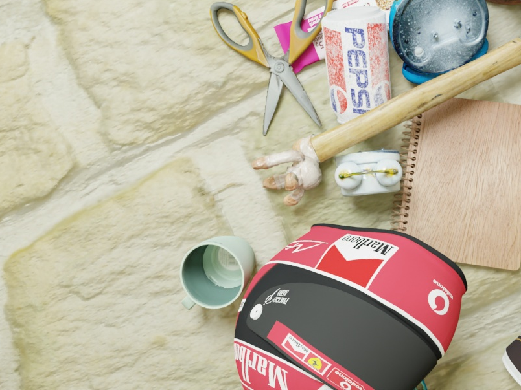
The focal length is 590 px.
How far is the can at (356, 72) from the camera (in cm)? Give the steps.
Endpoints: (352, 7), (364, 113)
True size ~ 13.3 cm
Size in pixels = sqrt((364 - 352)**2 + (113 - 7)**2) = 107 px
Distance from the camera = focal length * true size / size in pixels = 590 * 13.3 / 107 = 73.3 cm
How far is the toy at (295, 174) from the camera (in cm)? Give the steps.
Endpoints: (263, 187), (320, 161)
True size ~ 8.1 cm
Size in pixels = sqrt((320 - 263)**2 + (187 - 161)**2) = 63 px
Distance from the camera = focal length * true size / size in pixels = 590 * 8.1 / 63 = 75.9 cm
